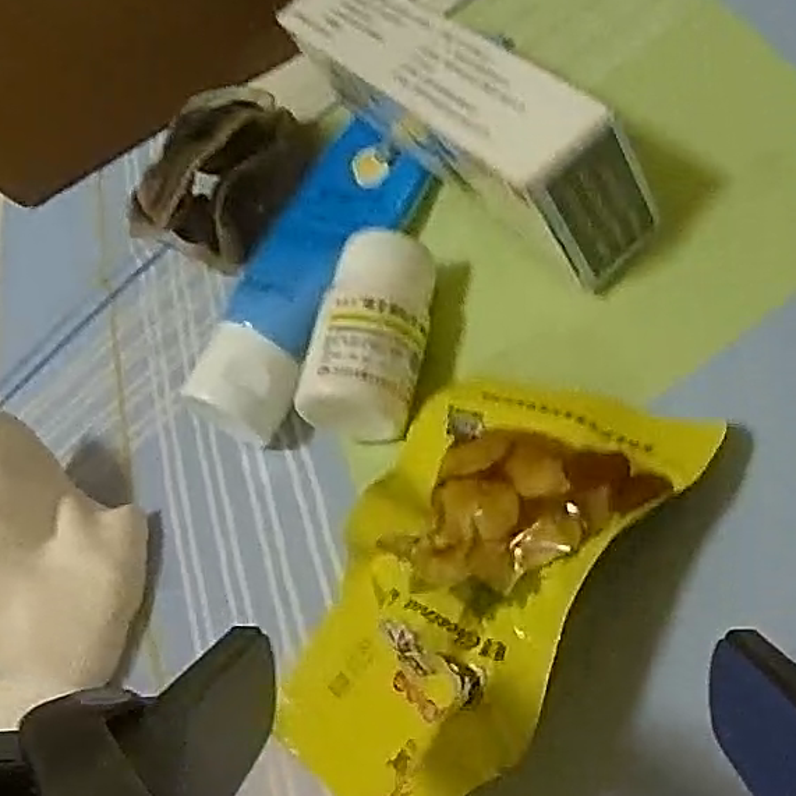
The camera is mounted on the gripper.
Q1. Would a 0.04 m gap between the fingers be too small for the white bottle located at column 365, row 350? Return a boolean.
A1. false

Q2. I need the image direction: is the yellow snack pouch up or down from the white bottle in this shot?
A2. down

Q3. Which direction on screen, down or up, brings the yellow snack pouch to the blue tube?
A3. up

